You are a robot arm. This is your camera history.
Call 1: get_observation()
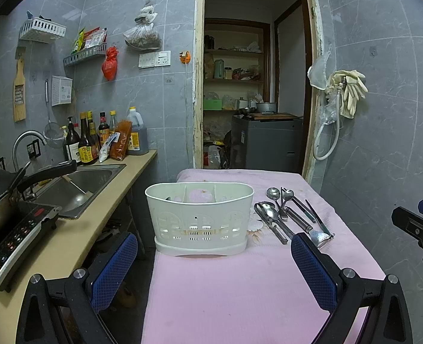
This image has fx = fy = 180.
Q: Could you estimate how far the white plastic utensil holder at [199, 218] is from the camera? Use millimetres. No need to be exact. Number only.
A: 290
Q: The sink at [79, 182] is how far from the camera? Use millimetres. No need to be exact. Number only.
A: 718
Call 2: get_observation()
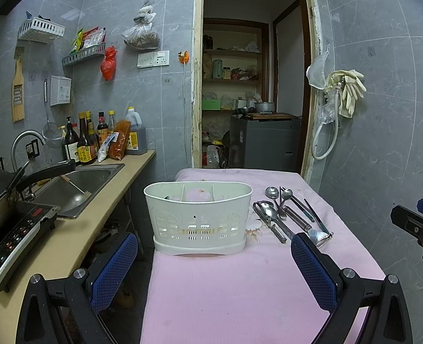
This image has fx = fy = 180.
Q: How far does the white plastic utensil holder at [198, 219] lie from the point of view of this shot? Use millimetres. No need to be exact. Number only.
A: 293
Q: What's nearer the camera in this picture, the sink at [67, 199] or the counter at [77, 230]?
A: counter
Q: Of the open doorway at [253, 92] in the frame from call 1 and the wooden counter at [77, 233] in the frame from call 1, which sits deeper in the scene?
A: open doorway
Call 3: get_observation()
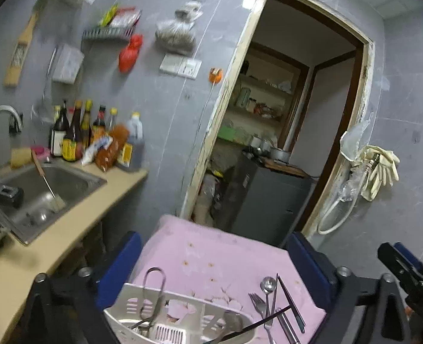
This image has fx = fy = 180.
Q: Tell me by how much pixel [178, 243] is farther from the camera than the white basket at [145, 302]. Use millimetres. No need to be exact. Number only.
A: 255
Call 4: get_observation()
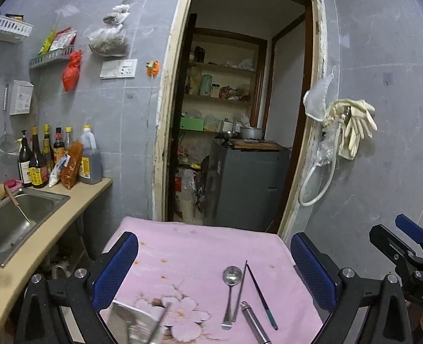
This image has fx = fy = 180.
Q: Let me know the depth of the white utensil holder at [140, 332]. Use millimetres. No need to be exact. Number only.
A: 160
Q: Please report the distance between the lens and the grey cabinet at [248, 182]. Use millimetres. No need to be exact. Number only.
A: 1238
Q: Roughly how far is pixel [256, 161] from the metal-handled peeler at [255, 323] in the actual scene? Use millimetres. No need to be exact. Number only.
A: 1049
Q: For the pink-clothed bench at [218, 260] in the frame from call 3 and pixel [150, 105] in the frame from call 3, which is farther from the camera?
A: pixel [150, 105] in the frame from call 3
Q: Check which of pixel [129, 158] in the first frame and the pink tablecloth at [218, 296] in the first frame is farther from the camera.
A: pixel [129, 158] in the first frame
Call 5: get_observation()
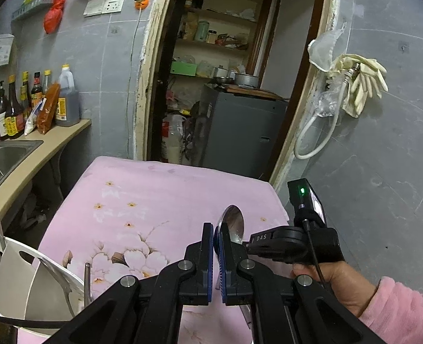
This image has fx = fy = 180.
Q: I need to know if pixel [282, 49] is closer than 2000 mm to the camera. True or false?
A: true
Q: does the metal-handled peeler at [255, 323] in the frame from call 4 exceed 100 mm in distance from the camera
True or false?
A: true
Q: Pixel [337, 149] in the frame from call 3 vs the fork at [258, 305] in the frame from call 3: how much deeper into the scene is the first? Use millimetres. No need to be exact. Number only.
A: 534
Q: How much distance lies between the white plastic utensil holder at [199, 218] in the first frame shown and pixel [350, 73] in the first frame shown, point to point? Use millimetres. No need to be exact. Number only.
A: 982
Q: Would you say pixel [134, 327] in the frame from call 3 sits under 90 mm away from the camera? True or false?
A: false
